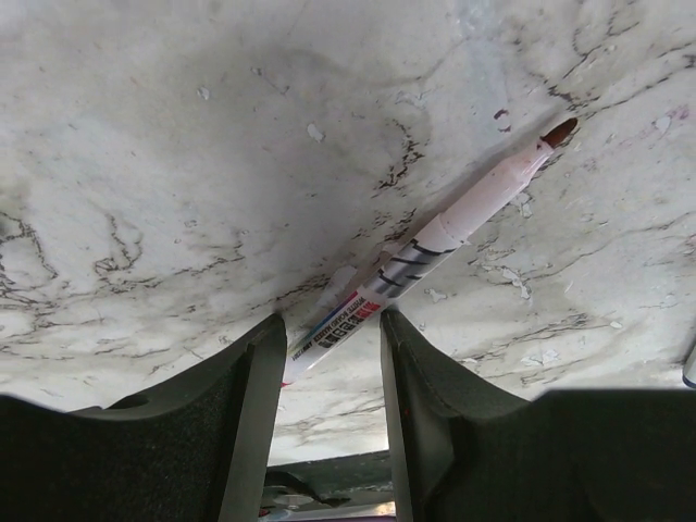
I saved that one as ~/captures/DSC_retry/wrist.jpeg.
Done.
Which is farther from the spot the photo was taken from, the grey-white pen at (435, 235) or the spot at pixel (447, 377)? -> The grey-white pen at (435, 235)
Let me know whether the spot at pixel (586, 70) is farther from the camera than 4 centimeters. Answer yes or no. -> Yes
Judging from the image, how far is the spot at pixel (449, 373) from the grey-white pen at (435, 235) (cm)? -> 3.8 centimeters
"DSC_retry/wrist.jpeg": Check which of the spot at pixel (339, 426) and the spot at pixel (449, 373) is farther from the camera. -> The spot at pixel (339, 426)
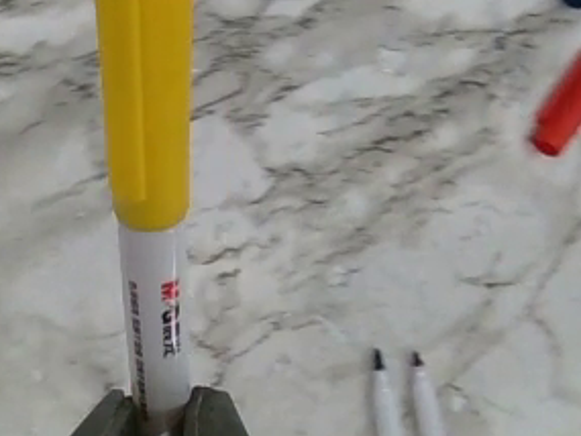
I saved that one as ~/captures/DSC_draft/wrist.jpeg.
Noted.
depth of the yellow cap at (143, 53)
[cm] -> 9.6 centimeters
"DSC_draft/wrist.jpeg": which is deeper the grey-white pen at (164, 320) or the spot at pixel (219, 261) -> The spot at pixel (219, 261)
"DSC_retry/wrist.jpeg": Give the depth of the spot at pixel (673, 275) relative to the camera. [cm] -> 13.4 centimeters
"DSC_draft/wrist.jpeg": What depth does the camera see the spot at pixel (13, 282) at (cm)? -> 20.9 centimeters
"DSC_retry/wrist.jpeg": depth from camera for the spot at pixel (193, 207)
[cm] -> 10.8 centimeters
